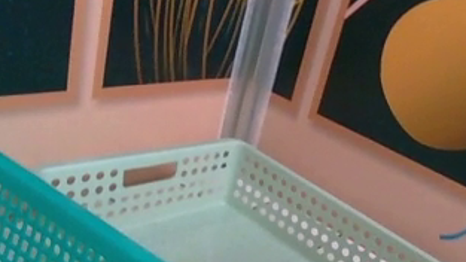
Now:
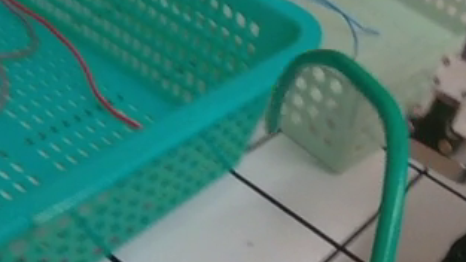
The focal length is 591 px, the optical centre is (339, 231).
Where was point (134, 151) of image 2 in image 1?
out of view
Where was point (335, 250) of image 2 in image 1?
out of view
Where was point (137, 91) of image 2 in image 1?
out of view
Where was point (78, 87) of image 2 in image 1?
out of view
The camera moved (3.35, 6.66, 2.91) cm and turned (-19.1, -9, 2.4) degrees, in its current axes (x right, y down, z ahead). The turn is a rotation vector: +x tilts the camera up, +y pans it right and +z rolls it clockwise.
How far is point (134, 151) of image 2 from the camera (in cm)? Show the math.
Same point in image 1: out of view, so can't triangulate
Estimated depth ≈ 24.2 cm
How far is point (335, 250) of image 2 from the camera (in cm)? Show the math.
Same point in image 1: out of view, so can't triangulate
Estimated depth ≈ 36.2 cm
